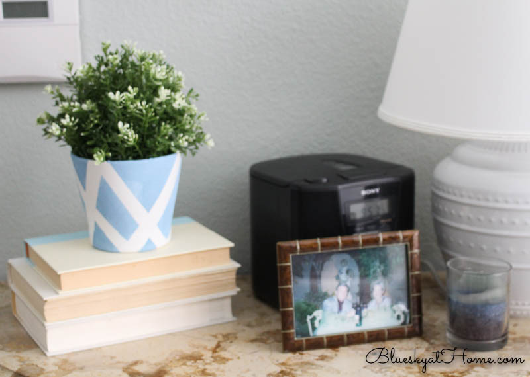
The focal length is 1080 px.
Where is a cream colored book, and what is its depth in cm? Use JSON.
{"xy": [116, 292], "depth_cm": 119.0}
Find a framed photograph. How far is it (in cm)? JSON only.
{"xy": [349, 290], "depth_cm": 120.2}
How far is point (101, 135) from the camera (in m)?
1.168
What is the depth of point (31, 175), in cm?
135.6
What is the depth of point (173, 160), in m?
1.205
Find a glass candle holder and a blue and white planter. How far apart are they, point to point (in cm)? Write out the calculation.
Glass candle holder: pixel (477, 303), depth: about 118.3 cm
Blue and white planter: pixel (129, 201), depth: about 118.9 cm
Offset in the image plane: about 39.9 cm
Depth offset = 118.9 - 118.3 = 0.6 cm
Straight-line distance = sqrt(offset in the image plane^2 + depth offset^2) = sqrt(39.9^2 + 0.6^2) = 39.9 cm
